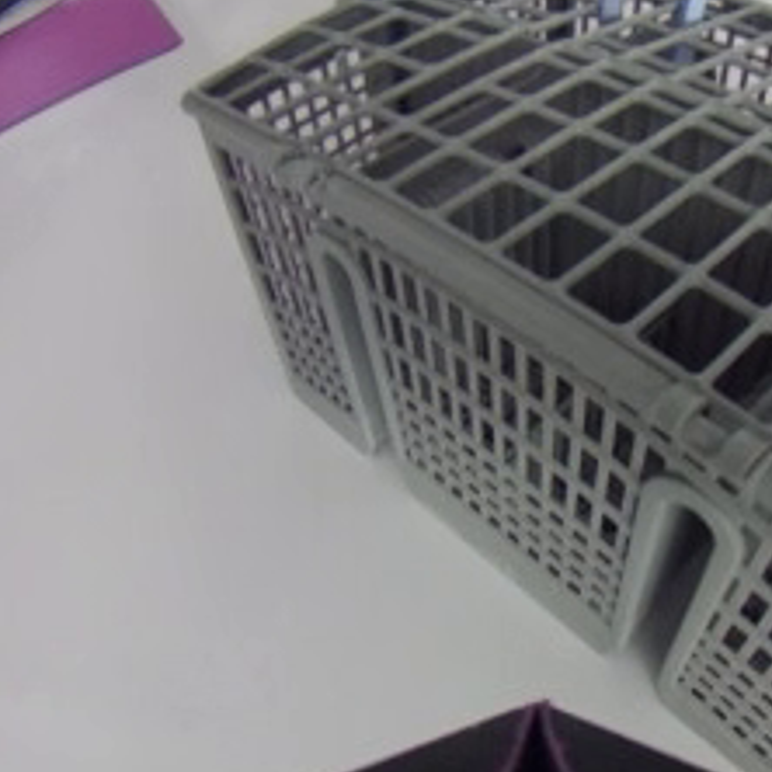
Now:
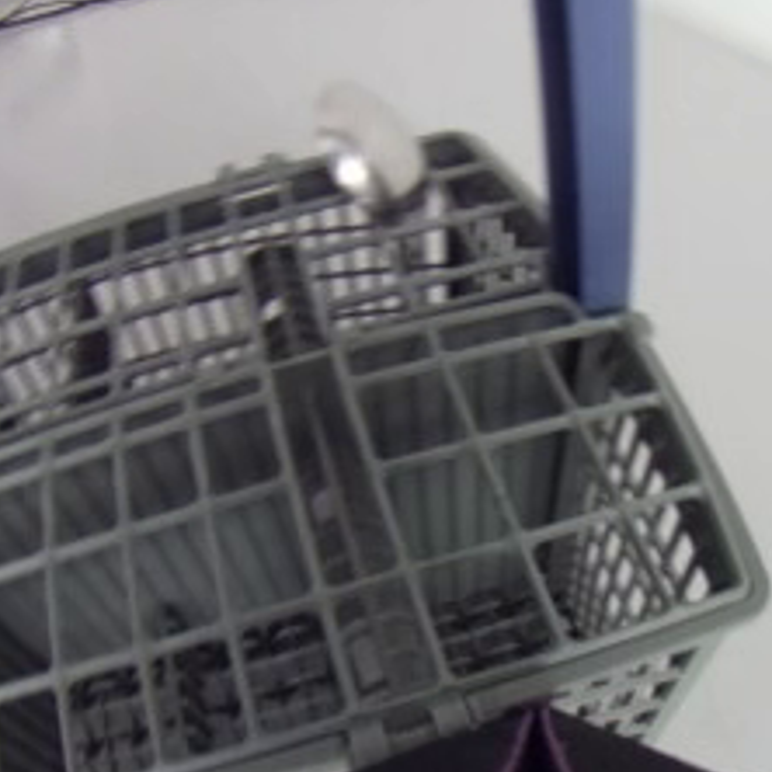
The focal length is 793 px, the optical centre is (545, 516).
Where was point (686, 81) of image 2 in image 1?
out of view
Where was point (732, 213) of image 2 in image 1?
out of view
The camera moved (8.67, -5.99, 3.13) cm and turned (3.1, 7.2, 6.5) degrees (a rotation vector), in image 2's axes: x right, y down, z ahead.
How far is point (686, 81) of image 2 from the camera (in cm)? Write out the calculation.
Same point in image 1: out of view, so can't triangulate
Depth: about 47.7 cm
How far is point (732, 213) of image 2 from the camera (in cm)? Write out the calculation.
Same point in image 1: out of view, so can't triangulate
Depth: about 38.2 cm
